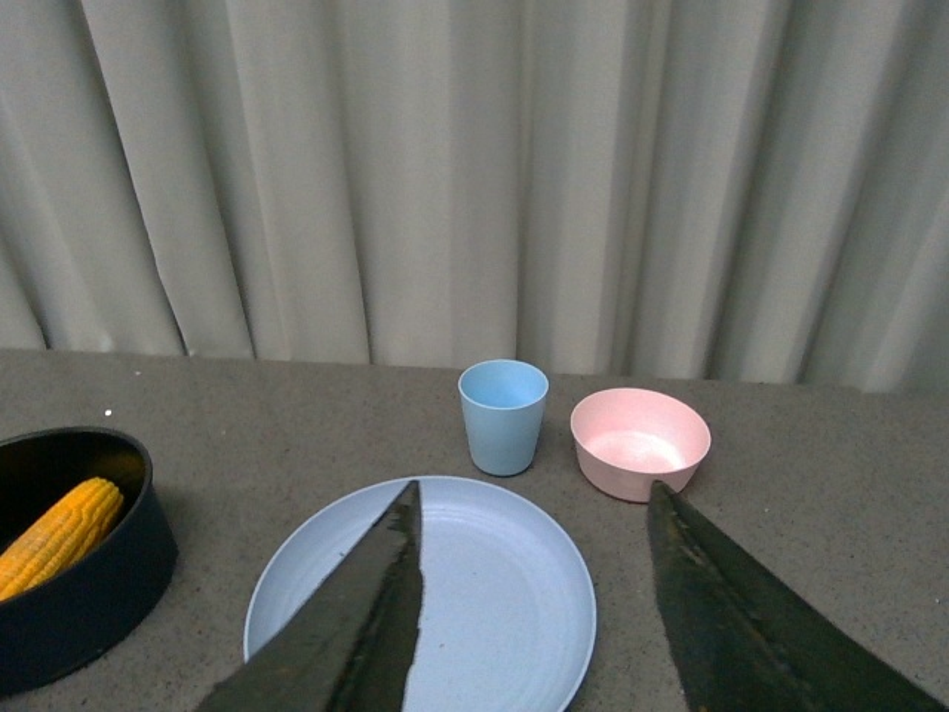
Input: Teleop check — nudging the hand 3.5 inches forward, would it still be short of the pot at x=89, y=601? Format: JSON
Output: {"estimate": true}
Input: Teleop check — nudging the hand 4 inches forward, would it still be short of the blue plate at x=476, y=570? Format: JSON
Output: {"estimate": true}
Input: The gripper needs to line up with the pot at x=89, y=601; what side-to-side move does that take? Answer in inches. Format: JSON Use signs: + is right.
Output: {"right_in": -9.7}
Input: Which way, and how far, should the hand shift sideways to be centered on the blue plate at x=476, y=570? Answer in inches. Format: JSON Positive means right.
Output: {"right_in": -0.3}
Input: In the wrist-mounted camera's frame, is an up or a down shift needed to point at the pot at x=89, y=601? Format: JSON
Output: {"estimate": "down"}
